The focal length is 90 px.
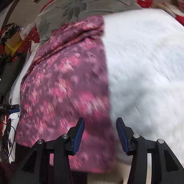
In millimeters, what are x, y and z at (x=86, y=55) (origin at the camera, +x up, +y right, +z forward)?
(84, -13, 190)

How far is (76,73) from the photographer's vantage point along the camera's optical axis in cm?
18.3

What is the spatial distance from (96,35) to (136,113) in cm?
22.8

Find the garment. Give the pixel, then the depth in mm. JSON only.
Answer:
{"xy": [63, 87], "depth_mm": 186}

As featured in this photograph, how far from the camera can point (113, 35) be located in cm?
18.7

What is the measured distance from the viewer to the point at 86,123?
14.1cm

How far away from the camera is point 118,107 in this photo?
0.132m

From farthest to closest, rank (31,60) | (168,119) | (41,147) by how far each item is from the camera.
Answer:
(31,60) → (168,119) → (41,147)

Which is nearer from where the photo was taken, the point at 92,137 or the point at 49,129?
the point at 92,137

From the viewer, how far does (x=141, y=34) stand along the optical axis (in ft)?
0.488

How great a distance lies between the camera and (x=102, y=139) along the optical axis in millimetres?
124

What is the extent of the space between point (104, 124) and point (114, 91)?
57 mm

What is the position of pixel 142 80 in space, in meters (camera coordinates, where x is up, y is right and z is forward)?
(0.020, 0.080, 0.122)

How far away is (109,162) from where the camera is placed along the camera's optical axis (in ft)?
0.337

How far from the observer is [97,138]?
5.02 inches

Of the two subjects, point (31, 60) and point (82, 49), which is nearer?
point (82, 49)

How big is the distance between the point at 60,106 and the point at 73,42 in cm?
20.0

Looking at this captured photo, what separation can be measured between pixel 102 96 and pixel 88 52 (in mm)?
116
